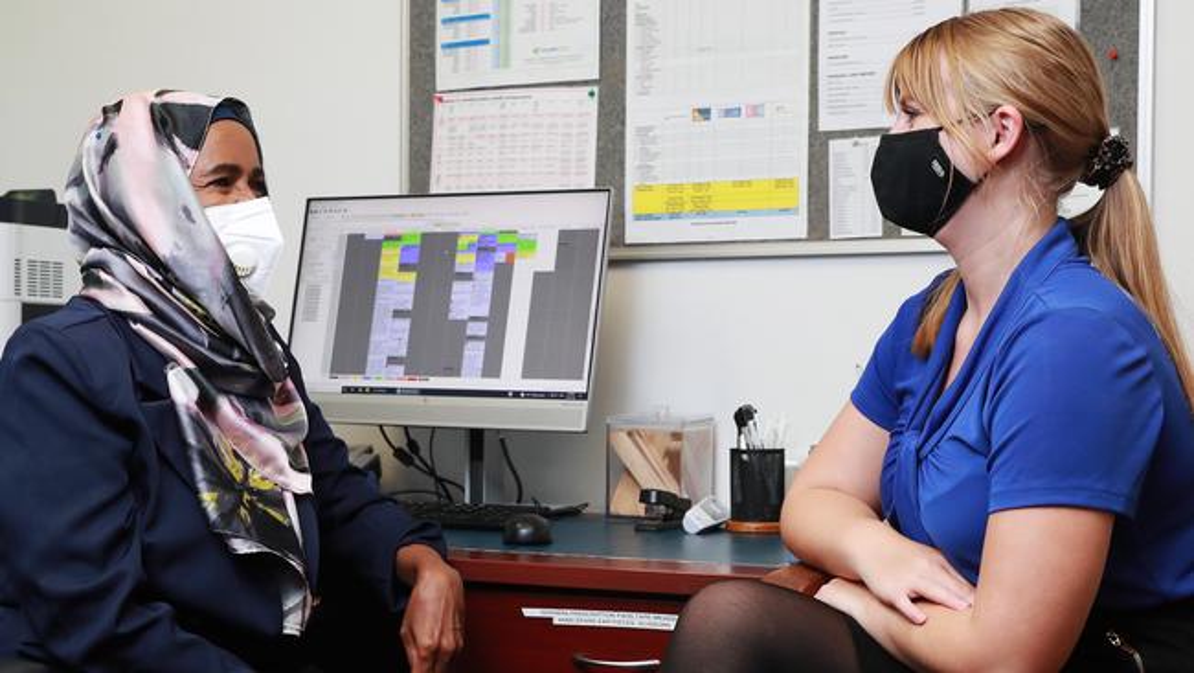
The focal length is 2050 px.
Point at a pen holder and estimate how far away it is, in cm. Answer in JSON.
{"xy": [755, 490], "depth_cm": 306.2}
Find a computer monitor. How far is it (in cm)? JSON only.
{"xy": [452, 307], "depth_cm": 320.2}
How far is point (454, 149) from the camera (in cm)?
343.9
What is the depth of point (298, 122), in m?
3.573
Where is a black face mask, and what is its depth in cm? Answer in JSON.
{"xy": [917, 181], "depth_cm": 251.1}
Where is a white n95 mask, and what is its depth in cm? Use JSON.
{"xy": [248, 239], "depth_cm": 269.7}
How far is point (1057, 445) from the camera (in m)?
2.268
